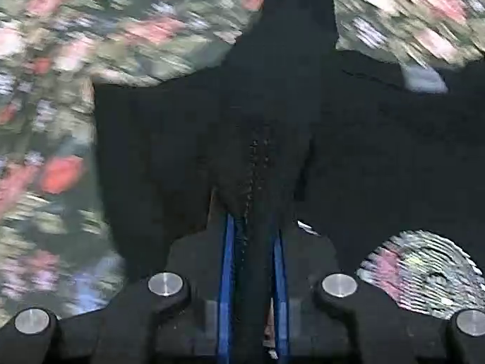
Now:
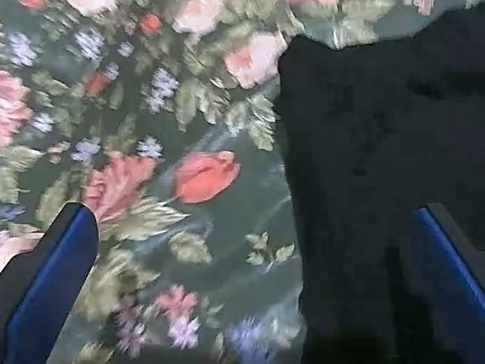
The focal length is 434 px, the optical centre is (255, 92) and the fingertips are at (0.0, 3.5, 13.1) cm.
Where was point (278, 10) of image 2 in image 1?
[123, 51]
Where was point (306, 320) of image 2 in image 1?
[119, 268]
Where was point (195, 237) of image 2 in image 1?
[54, 216]
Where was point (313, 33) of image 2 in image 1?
[142, 68]
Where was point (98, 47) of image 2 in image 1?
[9, 85]
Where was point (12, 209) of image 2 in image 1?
out of view
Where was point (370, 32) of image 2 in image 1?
[186, 64]
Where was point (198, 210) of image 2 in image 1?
[57, 198]
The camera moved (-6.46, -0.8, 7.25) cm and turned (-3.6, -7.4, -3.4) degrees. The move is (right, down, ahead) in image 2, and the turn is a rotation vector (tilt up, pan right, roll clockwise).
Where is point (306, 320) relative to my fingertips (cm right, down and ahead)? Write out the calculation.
Match in image 1: (119, 268)
Lens distortion: too large to triangulate
Depth ≈ 13.7 cm
Right of the camera ≈ 1.8 cm
Down from the camera ≈ 8.0 cm
From the fingertips = (right, down, depth) - fingertips = (1.8, 8.0, 13.7) - (0.0, 3.5, 13.1) = (1.8, 4.5, 0.6) cm
Between the fingers? no
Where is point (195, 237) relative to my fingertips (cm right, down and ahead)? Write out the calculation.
Match in image 1: (54, 216)
Lens distortion: too large to triangulate
Depth ≈ 16.5 cm
Right of the camera ≈ -2.4 cm
Down from the camera ≈ 5.8 cm
From the fingertips = (right, down, depth) - fingertips = (-2.4, 5.8, 16.5) - (0.0, 3.5, 13.1) = (-2.4, 2.3, 3.4) cm
Between the fingers? no
